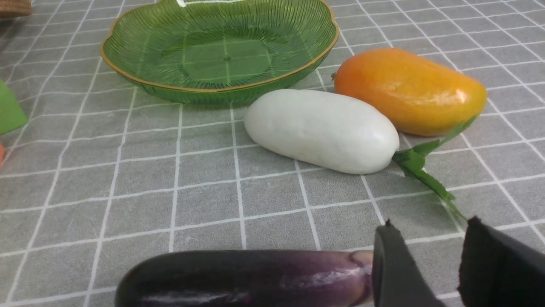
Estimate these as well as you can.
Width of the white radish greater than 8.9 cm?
No

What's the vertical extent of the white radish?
It's 5 cm tall.

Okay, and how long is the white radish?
Roughly 12 cm at its longest.

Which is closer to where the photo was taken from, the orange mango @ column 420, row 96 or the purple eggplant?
The nearer one is the purple eggplant.

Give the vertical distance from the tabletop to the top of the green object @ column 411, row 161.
Its top is 2 cm up.

